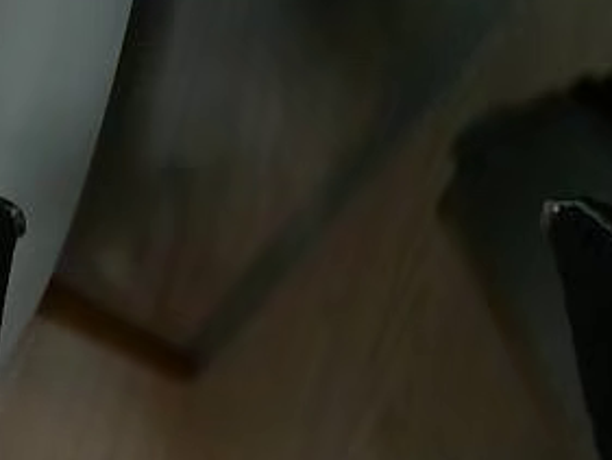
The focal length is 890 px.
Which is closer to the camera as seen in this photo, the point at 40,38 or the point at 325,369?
the point at 40,38

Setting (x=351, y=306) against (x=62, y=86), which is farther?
(x=351, y=306)

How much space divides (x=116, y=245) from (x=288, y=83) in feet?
0.61

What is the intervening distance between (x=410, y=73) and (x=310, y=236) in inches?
5.69

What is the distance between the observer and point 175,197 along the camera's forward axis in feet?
2.29

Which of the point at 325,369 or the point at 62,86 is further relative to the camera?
the point at 325,369

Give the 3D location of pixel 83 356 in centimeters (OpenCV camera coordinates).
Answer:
(-17.5, 9.9, 69.9)

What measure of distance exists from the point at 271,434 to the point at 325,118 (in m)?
0.24

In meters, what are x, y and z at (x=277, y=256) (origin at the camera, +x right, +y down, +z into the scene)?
(-0.022, 0.019, 0.680)

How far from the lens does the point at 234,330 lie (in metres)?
0.68

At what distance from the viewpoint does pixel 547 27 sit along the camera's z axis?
2.176 feet

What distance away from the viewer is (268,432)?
662 mm

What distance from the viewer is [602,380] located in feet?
0.34

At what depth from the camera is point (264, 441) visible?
2.171 feet

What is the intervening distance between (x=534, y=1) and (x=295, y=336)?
307 millimetres

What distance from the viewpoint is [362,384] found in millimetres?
658

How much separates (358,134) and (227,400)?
8.69 inches

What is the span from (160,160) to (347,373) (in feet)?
0.72

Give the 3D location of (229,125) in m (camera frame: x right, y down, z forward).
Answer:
(-0.060, -0.082, 0.695)

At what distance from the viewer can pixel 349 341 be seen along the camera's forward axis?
66.3 centimetres

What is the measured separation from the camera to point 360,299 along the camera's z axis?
66.5cm
